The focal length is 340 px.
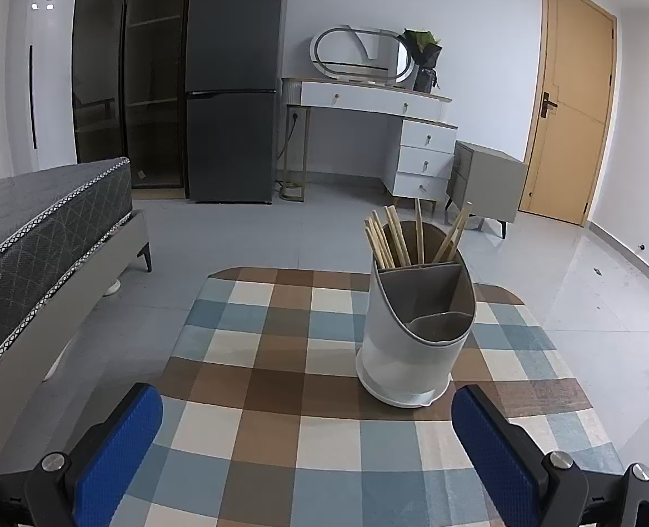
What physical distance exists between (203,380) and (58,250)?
0.60 m

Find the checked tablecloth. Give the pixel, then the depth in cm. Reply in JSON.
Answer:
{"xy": [283, 447], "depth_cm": 29.8}

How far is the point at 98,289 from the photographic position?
812 millimetres

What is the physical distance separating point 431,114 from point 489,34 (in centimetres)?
101.8

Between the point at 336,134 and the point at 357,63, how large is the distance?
52.5 centimetres

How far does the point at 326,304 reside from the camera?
1.710ft

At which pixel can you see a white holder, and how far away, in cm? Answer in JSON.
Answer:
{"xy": [409, 336], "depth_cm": 30.0}

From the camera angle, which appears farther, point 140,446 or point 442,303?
point 442,303

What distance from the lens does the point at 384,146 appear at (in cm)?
228.5

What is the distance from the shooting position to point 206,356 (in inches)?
15.55

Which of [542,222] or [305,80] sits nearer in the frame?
[305,80]

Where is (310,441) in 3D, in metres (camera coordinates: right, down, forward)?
(-0.012, 0.176, 0.308)

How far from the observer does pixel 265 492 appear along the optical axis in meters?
0.25

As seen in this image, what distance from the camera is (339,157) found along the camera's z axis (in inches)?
92.22

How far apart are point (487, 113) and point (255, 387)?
8.285 ft

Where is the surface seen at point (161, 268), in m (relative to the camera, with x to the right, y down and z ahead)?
(-0.627, 0.011, 1.224)

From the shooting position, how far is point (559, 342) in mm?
1038

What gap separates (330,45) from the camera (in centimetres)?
189.0

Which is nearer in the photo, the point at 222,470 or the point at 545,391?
the point at 222,470
